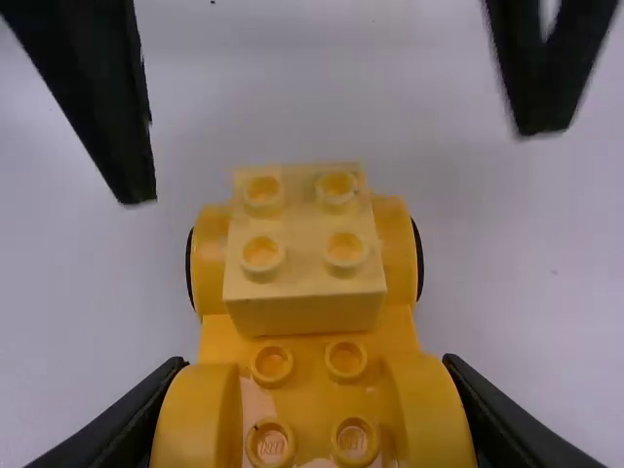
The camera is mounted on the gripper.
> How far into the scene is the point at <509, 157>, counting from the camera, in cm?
15.8 cm
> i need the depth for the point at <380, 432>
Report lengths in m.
0.077 m
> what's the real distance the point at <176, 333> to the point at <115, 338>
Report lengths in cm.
1.8 cm
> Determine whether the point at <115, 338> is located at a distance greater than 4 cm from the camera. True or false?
true
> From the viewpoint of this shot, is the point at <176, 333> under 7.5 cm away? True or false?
false
